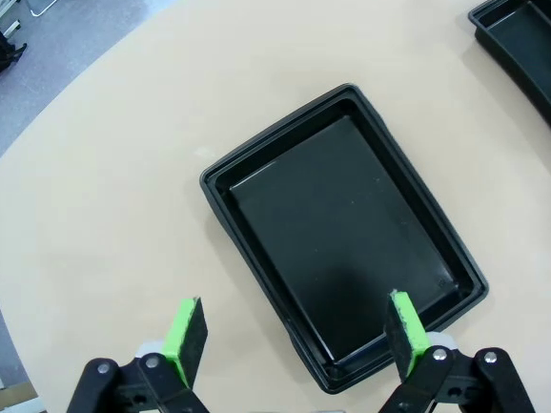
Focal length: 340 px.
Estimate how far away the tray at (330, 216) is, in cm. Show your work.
Actual size ≈ 13.4 cm
Edges: (262, 287), (423, 186)
Size in pixels = √((423 − 262)² + (287 − 186)²) = 190 px
Distance = focal length × actual size / size in pixels = 340 × 13.4 / 190 = 24.0 cm
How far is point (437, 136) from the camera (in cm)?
26.9
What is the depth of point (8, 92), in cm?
136.9
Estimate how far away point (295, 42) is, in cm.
29.7
